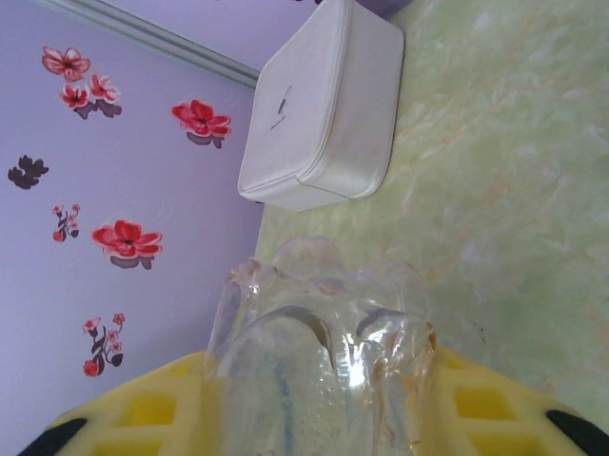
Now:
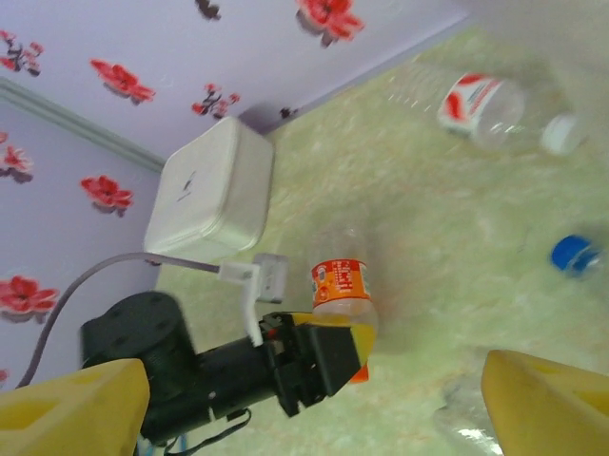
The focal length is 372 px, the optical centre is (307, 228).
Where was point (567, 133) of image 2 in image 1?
out of view
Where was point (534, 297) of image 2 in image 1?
out of view
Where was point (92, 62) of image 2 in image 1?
out of view
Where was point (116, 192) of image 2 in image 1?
[211, 118]
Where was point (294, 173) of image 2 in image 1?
[439, 75]
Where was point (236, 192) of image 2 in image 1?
[346, 113]
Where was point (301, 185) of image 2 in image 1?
[451, 95]
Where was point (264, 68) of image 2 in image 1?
out of view
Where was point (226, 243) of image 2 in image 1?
[335, 189]
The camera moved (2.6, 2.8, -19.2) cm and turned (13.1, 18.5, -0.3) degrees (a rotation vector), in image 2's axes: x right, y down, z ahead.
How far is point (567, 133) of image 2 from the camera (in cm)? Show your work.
Same point in image 1: out of view, so can't triangulate
Depth by eye ≈ 30.4 cm
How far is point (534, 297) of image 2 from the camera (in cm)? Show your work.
Same point in image 1: out of view, so can't triangulate
Depth by eye ≈ 31.6 cm
